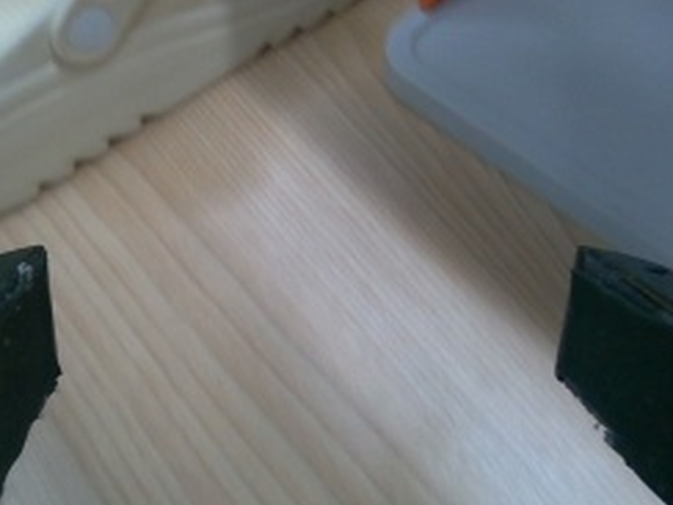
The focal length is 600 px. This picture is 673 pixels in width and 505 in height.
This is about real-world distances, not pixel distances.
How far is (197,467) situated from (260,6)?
16.6 centimetres

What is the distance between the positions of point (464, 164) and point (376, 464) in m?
0.108

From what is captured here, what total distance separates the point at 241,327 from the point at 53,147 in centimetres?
9.6

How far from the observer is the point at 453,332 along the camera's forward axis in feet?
0.640

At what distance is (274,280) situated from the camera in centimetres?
20.3

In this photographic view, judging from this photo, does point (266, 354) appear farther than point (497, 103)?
No

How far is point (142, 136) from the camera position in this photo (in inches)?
8.98

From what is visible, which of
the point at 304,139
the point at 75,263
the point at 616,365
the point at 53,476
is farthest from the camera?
the point at 304,139

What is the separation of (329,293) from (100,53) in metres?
0.112

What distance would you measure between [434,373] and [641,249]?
0.078 metres

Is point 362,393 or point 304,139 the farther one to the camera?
point 304,139

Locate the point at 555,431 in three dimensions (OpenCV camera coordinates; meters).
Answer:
(0.062, 0.051, 0.183)

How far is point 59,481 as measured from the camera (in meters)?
0.176

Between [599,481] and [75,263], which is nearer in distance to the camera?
[599,481]

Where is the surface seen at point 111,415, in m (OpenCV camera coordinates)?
(-0.072, 0.052, 0.184)

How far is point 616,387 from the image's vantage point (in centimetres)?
8.7

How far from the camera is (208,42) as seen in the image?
0.222 m

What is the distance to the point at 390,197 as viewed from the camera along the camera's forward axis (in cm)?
21.6

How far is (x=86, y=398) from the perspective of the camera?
7.32 inches

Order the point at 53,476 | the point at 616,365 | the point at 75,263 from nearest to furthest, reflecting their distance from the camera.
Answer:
the point at 616,365, the point at 53,476, the point at 75,263

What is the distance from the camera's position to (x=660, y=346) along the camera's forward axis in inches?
3.11

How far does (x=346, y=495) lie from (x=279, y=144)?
12.3cm

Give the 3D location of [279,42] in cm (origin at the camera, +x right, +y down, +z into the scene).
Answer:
(-2.4, -8.7, 24.6)
